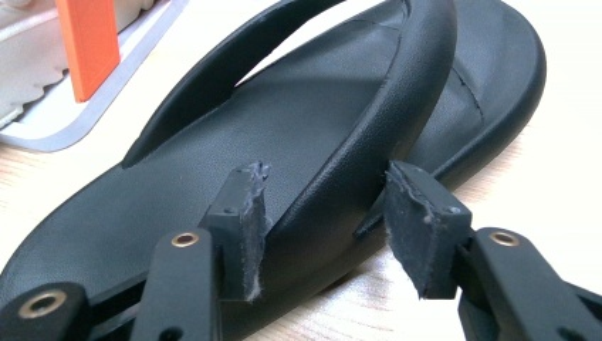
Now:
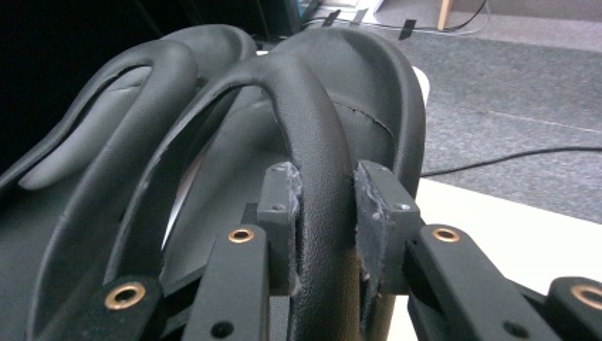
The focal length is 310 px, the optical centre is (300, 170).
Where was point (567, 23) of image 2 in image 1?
out of view
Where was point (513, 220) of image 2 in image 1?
out of view
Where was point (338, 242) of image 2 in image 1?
moved
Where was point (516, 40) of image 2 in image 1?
out of view
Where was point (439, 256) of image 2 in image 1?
on the gripper
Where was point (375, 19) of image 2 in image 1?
out of view
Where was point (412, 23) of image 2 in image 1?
out of view
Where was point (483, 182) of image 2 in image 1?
hidden
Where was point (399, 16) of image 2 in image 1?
out of view
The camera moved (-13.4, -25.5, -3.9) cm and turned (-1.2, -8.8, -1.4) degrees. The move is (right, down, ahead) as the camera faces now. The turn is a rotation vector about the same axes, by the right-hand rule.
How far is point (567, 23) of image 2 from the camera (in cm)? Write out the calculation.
In image 1: out of view, so can't triangulate
Depth ≈ 121.6 cm
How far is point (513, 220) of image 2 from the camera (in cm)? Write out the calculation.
In image 1: out of view, so can't triangulate
Depth ≈ 30.3 cm
